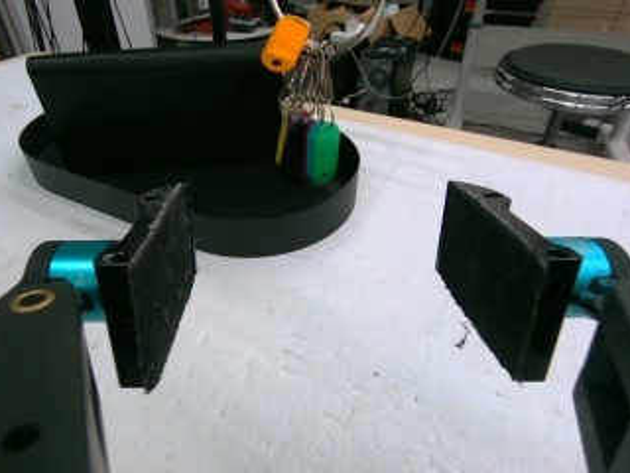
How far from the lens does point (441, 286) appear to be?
253mm

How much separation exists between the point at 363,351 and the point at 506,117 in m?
2.049

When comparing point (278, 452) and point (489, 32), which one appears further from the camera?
point (489, 32)

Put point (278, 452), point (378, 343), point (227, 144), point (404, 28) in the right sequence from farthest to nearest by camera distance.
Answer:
point (404, 28) > point (227, 144) > point (378, 343) > point (278, 452)

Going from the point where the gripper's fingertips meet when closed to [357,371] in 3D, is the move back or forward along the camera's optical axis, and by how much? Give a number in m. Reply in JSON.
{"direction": "forward", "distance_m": 0.094}

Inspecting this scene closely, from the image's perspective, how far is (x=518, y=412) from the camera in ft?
0.635

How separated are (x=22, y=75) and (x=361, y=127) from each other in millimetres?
468

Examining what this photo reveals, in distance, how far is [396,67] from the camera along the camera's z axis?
1642mm

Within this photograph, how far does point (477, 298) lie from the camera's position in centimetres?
10.1

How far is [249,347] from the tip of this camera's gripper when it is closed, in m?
0.119

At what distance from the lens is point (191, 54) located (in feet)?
0.979

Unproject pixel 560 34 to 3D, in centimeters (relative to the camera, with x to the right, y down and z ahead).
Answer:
(85.4, -70.7, 155.5)

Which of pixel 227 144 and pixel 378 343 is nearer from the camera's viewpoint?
pixel 378 343

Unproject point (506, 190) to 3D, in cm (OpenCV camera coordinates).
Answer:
(14.5, -3.5, 33.7)

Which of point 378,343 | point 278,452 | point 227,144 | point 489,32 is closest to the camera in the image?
point 278,452

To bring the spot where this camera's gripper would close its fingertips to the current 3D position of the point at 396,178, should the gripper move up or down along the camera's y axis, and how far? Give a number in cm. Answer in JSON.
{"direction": "up", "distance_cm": 5.3}

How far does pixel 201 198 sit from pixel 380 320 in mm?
167

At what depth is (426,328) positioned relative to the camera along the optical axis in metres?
0.229

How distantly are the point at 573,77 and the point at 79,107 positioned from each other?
92.7 centimetres

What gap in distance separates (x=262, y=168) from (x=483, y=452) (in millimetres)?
253

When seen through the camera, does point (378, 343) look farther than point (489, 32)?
No

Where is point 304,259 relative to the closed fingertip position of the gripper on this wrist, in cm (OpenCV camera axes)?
(-0.8, 0.8, 15.6)

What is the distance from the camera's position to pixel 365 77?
1664 millimetres

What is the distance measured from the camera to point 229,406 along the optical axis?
0.623ft

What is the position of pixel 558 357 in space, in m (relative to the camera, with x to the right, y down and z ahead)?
(0.119, 0.059, 0.218)

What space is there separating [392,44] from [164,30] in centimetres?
175.0

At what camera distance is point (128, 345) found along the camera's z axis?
0.076m
